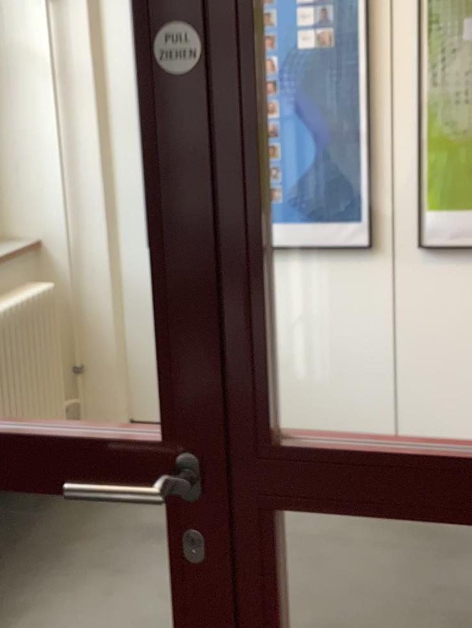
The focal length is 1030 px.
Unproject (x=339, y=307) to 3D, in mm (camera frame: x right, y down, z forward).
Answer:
(407, -26, 4081)

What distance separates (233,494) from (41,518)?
2.50m

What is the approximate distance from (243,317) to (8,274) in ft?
9.68

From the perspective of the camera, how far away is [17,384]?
3.85 m

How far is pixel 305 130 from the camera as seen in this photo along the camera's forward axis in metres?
3.94

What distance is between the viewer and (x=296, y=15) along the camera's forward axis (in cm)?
383

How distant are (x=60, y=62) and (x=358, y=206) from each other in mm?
1332

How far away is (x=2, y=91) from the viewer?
4.20 metres

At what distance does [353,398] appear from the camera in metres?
4.17

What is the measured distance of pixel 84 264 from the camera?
169 inches

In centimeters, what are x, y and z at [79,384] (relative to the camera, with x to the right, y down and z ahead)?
(-67, 30, 439)

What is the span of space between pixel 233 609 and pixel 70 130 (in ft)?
9.93

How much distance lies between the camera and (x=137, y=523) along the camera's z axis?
3662mm

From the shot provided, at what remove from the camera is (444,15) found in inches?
146

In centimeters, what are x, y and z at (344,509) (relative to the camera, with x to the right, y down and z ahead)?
(14, 25, 135)

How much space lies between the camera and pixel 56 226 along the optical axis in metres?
4.29
